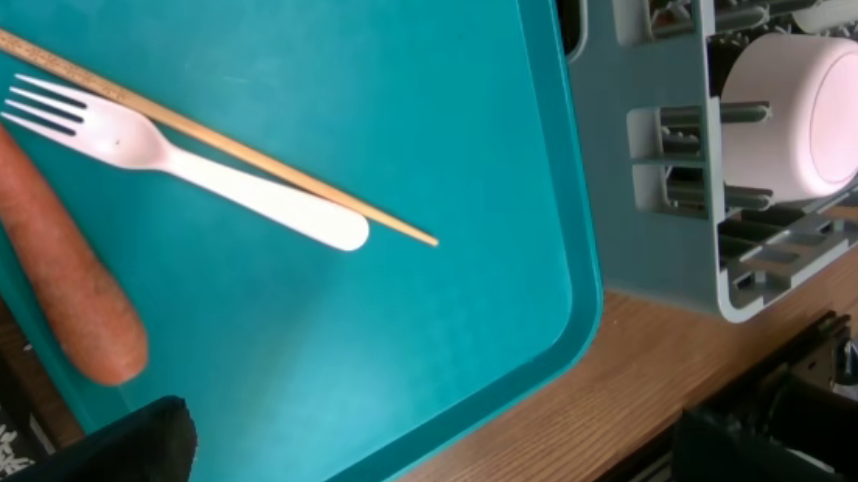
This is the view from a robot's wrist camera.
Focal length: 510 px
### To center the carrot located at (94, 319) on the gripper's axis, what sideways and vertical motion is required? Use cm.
13.9 centimeters left, 4.5 centimeters down

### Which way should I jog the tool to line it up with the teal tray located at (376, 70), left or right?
left

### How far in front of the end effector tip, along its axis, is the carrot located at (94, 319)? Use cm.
about 9.9 centimeters

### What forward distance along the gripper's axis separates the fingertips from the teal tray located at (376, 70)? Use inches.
about 8.2 inches

